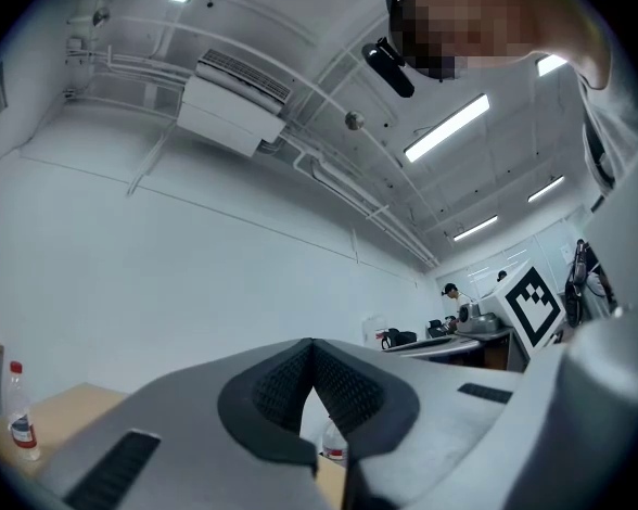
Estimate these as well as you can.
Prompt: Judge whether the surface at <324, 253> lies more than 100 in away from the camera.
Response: No

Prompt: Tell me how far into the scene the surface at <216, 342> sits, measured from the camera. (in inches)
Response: 34.9

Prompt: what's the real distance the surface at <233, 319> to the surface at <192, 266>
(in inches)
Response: 18.9

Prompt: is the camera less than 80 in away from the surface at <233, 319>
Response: Yes

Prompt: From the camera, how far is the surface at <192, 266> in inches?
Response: 38.4

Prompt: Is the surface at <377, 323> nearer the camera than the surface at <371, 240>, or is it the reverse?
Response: surface at <377, 323>

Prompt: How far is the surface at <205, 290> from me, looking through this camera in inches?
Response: 38.5

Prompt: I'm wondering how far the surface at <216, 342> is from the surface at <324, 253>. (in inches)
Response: 57.8

